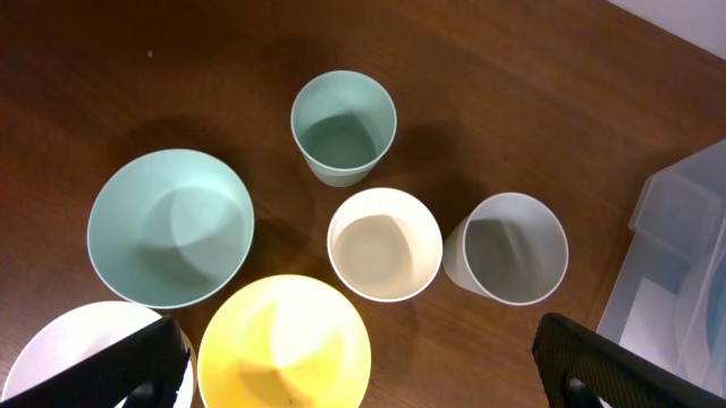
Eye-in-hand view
Q: What's the vertical misalignment between the gripper heading and the yellow bowl at 286,345, seen in the wrist cam?
A: 165 millimetres down
Q: Estimate how much forward motion is left before the fingertips come level with the yellow bowl at 286,345.
A: 150 millimetres
Q: Quick one: fingertip distance to the teal cup at 172,217?
A: 277 millimetres
Q: Robot, how far are your fingertips from the white cup at 383,234?
A: 236 millimetres
Q: State whether the yellow bowl at 286,345 appears left or right of the gripper.
A: left
